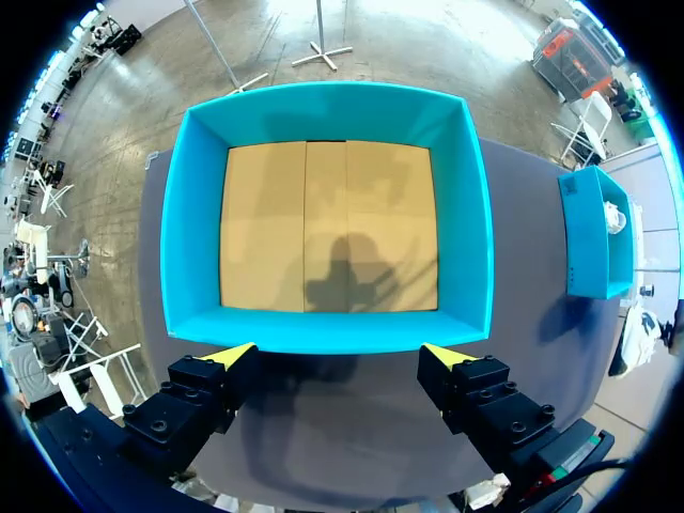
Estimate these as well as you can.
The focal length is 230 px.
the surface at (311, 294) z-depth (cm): 34
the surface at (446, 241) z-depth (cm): 31
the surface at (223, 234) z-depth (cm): 34
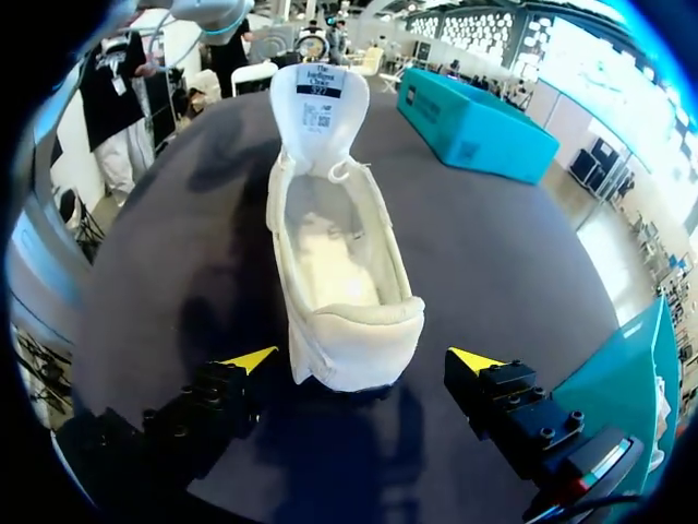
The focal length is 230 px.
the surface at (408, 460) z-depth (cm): 14
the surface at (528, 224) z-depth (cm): 33
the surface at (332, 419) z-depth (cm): 15
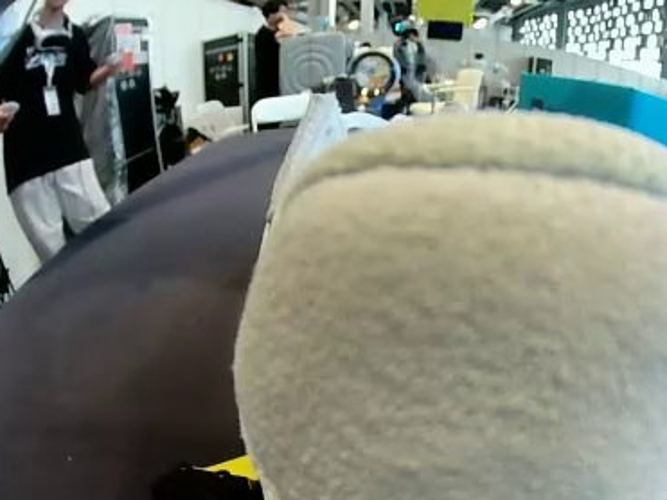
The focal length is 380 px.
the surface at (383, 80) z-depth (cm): 303
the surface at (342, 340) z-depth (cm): 4
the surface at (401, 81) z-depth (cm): 310
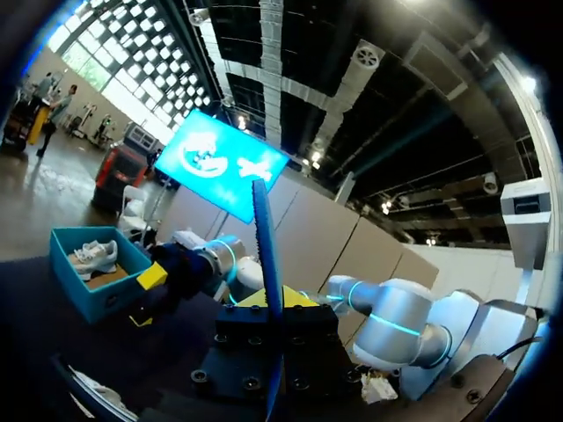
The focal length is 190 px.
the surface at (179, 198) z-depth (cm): 238
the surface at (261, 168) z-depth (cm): 145
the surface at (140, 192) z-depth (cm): 190
